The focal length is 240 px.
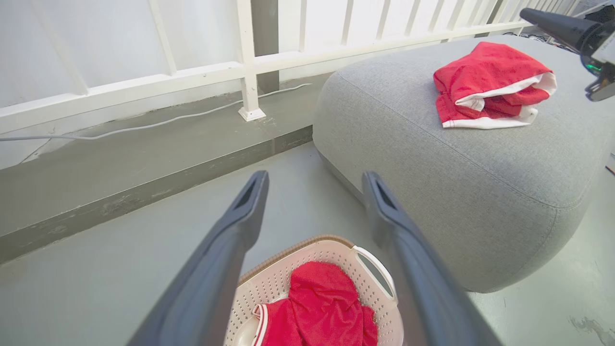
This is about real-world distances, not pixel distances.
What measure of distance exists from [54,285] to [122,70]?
2.011 ft

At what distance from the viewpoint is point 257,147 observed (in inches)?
28.37

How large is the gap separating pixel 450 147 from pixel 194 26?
0.837 metres

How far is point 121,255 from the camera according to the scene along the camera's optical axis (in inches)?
20.25

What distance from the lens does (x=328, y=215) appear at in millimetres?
643

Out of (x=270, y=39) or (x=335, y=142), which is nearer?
(x=335, y=142)

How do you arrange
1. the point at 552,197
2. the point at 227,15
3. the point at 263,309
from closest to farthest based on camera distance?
1. the point at 552,197
2. the point at 263,309
3. the point at 227,15

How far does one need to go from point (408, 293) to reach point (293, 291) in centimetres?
45.6

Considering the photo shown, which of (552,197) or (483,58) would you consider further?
(483,58)

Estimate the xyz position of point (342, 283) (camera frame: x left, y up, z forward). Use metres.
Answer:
(-0.069, -0.231, 0.457)

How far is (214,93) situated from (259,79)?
19.8 centimetres

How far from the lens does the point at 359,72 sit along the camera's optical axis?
523 millimetres

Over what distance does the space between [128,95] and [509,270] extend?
2.758 ft

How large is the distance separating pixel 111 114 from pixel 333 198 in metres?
0.779

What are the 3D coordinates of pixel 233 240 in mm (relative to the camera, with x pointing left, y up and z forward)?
(23, -23, 73)

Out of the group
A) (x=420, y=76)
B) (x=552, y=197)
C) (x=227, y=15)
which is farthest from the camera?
(x=227, y=15)

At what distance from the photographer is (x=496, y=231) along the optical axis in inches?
13.52

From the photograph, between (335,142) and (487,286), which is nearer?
(487,286)

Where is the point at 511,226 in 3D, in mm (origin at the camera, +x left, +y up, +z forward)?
(-297, -89, 331)

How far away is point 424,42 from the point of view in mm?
1119

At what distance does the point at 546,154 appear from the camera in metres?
0.348

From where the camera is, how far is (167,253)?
20.82 inches

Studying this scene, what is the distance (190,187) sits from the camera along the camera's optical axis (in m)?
0.658
